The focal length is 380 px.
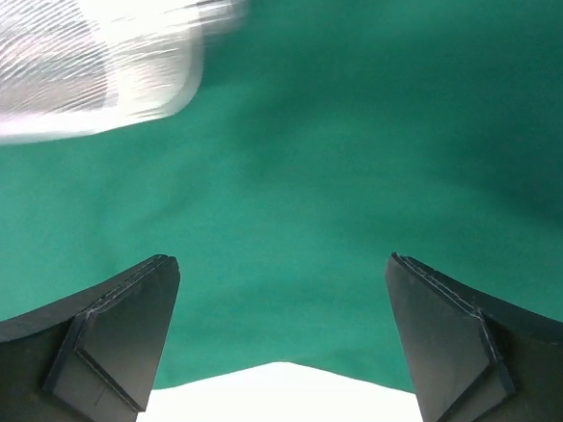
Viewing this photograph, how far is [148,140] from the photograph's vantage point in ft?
0.704

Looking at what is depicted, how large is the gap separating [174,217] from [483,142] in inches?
7.02

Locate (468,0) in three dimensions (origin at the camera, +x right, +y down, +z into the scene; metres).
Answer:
(0.068, -0.077, 0.137)

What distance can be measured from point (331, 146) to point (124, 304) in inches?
4.79

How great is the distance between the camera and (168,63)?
18.4 cm

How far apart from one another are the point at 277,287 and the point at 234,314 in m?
0.051

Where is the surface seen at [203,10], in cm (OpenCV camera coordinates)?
(-3.4, -8.8, 16.5)

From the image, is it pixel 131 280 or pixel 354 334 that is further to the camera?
pixel 354 334

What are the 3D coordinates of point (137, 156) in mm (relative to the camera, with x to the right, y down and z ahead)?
(-85, -32, 224)

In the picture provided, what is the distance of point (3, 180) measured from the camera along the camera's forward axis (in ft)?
0.889

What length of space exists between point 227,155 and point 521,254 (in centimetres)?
16.0

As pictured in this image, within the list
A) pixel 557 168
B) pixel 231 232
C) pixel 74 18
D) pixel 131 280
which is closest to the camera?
pixel 131 280

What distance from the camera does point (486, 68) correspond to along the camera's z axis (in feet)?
0.484

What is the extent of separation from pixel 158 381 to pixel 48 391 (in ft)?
1.165

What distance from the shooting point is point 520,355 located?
0.219ft

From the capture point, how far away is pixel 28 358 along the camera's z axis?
0.064m

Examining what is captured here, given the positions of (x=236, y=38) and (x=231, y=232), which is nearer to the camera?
(x=236, y=38)

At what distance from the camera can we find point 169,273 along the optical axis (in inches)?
5.60

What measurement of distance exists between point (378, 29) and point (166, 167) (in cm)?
13.6

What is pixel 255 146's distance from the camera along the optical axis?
0.198 meters

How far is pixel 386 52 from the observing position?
0.155 m

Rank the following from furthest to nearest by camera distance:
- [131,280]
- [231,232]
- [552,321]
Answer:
[231,232]
[131,280]
[552,321]

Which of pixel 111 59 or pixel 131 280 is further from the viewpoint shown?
pixel 111 59
